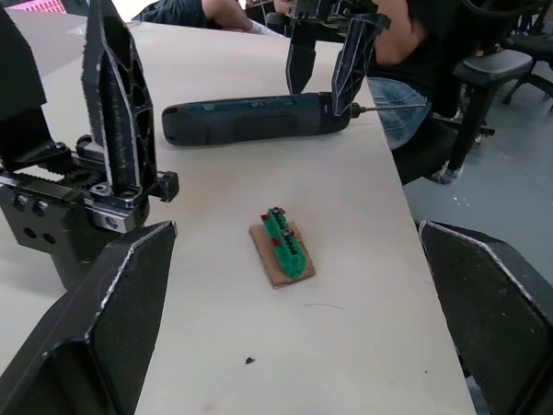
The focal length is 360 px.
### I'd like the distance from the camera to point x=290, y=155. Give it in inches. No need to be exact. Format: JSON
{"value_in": 12}

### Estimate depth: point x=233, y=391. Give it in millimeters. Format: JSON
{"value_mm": 152}

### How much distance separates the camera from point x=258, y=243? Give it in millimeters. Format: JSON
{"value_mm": 221}

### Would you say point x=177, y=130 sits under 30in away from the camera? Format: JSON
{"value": true}

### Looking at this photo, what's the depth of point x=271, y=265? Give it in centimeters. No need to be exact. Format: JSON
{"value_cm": 21}

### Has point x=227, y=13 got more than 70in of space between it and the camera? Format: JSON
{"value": false}

